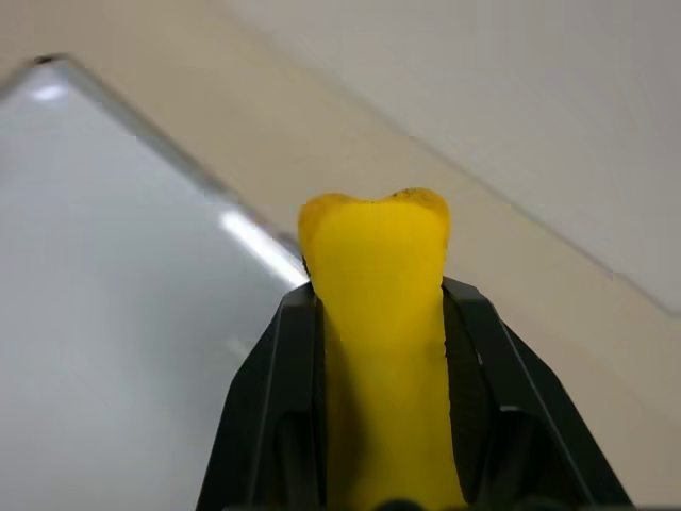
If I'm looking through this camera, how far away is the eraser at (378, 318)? around 8.0 cm
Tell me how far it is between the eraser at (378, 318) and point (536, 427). around 3.1 cm
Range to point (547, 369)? around 6.7 cm
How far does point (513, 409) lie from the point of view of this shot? around 6.2 cm
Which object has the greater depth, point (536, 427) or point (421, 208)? point (421, 208)
